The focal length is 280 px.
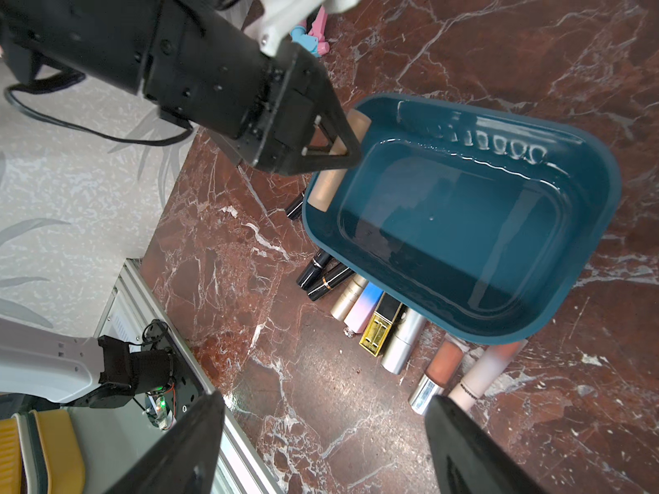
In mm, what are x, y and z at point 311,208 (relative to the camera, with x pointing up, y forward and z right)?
(43, 333, -22)

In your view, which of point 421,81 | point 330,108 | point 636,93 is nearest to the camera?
point 330,108

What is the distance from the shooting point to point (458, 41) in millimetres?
330

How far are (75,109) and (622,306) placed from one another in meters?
0.804

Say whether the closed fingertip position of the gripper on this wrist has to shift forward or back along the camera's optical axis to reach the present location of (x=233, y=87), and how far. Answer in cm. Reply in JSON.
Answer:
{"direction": "forward", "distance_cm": 5.9}

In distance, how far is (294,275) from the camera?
393 millimetres

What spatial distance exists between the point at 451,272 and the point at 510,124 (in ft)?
0.432

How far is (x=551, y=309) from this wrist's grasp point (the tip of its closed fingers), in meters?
0.180

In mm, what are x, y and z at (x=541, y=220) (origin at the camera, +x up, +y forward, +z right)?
(22, 255, 190)

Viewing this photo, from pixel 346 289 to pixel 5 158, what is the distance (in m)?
0.627

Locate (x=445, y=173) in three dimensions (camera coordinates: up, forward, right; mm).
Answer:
(74, 306, 126)

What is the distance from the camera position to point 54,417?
0.626 metres

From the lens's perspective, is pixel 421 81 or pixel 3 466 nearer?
pixel 421 81

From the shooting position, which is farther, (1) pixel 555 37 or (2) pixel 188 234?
(2) pixel 188 234

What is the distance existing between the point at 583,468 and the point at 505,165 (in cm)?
24.0

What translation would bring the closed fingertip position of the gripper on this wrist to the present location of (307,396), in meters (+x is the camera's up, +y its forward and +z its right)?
(-0.124, 0.252, -0.026)

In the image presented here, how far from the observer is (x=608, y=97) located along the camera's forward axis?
250 mm

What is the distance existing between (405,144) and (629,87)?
0.620ft

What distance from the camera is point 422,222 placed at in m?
0.311

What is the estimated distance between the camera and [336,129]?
0.673ft

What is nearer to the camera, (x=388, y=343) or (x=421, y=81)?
(x=388, y=343)

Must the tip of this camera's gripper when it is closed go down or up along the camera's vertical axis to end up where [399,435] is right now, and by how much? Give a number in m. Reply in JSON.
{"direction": "down", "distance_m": 0.129}

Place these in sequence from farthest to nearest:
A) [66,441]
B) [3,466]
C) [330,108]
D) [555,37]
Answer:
[66,441] > [3,466] > [555,37] > [330,108]

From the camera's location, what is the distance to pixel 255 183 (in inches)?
18.53

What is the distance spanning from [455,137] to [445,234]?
93mm

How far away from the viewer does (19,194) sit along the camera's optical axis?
49.5 centimetres

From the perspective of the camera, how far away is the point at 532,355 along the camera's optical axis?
9.61 inches
